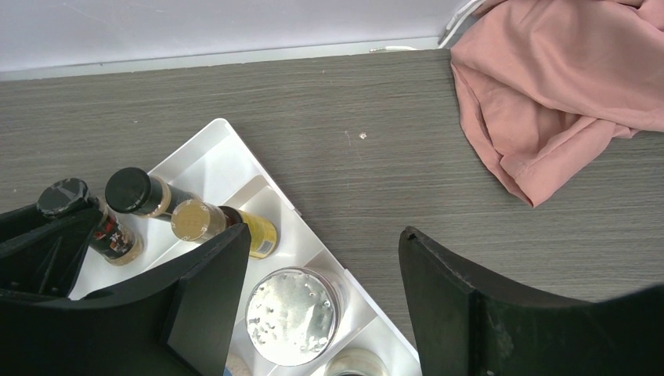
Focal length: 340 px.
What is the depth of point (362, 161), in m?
0.379
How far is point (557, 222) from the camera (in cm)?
34.3
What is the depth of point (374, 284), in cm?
34.9
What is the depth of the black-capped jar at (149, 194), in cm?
28.5
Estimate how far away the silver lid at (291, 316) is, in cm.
20.8
